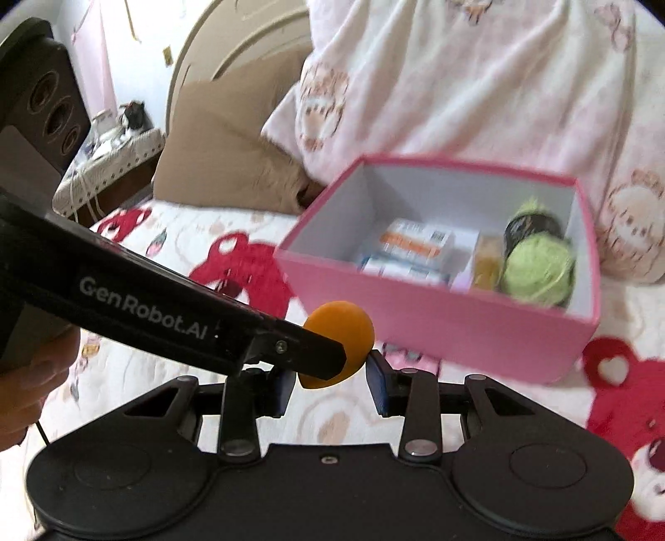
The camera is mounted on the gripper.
How far from the camera would you say the surface at column 286, row 285 is? 40.8 centimetres.
How far does the camera sit from the surface at column 208, row 37? 59.3 centimetres.
Give an estimate of the distance between the surface at column 208, row 37 and the surface at column 426, row 115. 70.1 centimetres.
depth of the surface at column 304, row 339 9.8 centimetres.
In this picture, how far from the camera is the surface at column 261, row 146? 51.2 centimetres.
Estimate depth: the surface at column 426, row 115. 34.3 centimetres.
i need the depth for the surface at column 507, row 235 30.1 centimetres.
